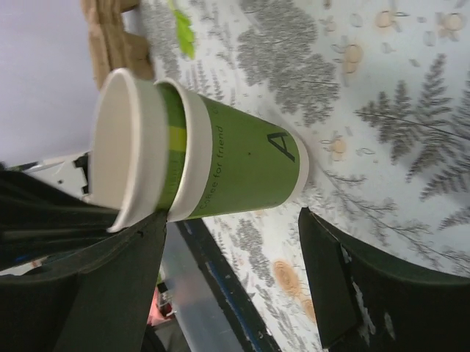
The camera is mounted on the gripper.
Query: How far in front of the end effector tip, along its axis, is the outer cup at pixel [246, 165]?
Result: The remaining forward travel before the fingers are even with the outer cup at pixel [246, 165] is 34 mm.
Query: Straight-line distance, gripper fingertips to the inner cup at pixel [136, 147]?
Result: The distance separating the inner cup at pixel [136, 147] from the fingertips is 59 mm.
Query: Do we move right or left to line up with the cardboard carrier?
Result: To grasp the cardboard carrier, the jaws have to slide left.
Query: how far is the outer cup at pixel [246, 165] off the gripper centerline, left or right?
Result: The left/right displacement of the outer cup at pixel [246, 165] relative to the tool tip is 8 mm to the right.
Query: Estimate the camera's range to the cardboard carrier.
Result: The z-distance from the camera to the cardboard carrier is 400 mm.
